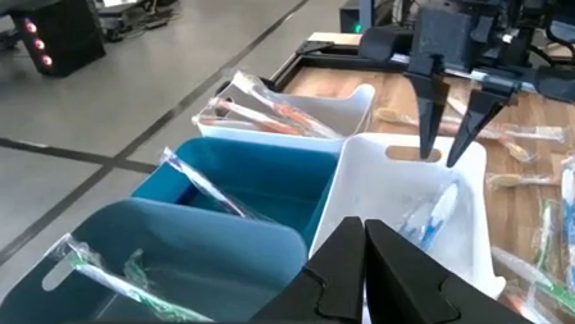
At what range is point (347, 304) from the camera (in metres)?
0.063

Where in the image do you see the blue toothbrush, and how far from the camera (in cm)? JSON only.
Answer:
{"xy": [432, 213], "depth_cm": 40.7}

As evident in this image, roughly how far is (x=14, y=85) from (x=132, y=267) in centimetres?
331.9

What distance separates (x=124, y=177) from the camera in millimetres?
2043

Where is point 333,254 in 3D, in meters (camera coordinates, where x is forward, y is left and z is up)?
(0.082, -0.009, -0.018)

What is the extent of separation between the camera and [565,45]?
66.1cm

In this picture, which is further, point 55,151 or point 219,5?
point 219,5

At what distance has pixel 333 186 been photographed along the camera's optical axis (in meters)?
0.363

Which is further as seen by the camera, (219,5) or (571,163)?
(219,5)

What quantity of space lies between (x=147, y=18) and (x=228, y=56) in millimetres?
1416

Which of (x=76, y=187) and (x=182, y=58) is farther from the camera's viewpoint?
(x=182, y=58)

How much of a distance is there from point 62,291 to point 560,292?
1.339 feet

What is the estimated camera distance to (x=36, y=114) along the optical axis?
8.888ft

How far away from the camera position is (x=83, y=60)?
10.772 feet

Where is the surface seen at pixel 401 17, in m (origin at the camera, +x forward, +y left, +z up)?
(2.474, -0.692, 0.876)

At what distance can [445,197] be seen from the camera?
0.410 m

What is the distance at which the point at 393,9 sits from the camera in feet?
7.410

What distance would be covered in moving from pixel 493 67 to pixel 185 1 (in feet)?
15.214
